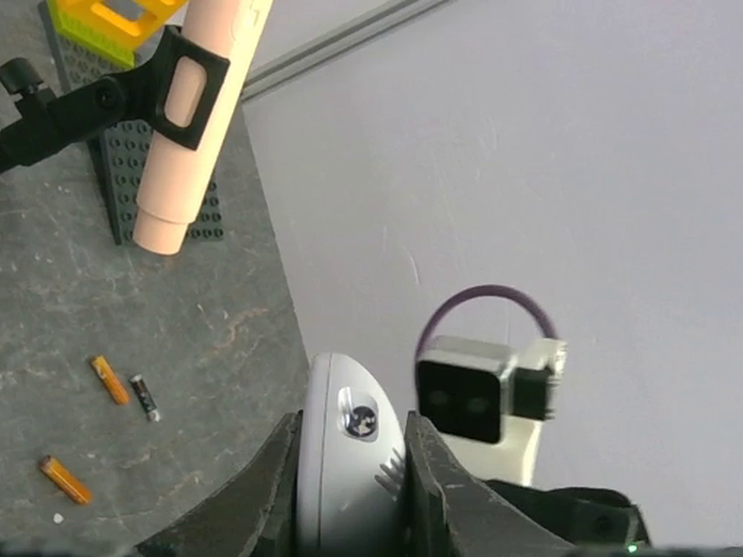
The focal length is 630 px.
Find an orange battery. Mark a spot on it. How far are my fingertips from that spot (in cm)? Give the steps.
Where the fingertips would meet: at (357, 433), depth ≈ 14.9 cm
Orange battery: at (54, 470), depth ≈ 41.7 cm
Forward = object depth − fingertip depth = 41.7 − 14.9 = 26.8 cm
Right of the fingertips ≈ -20.6 cm
Down from the fingertips ≈ 6.1 cm
Straight-line distance = √(forward² + right² + down²) = √(26.8² + (-20.6)² + 6.1²) = 34.3 cm
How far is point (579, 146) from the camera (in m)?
0.824
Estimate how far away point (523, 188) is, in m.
0.845
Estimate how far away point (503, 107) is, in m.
0.859
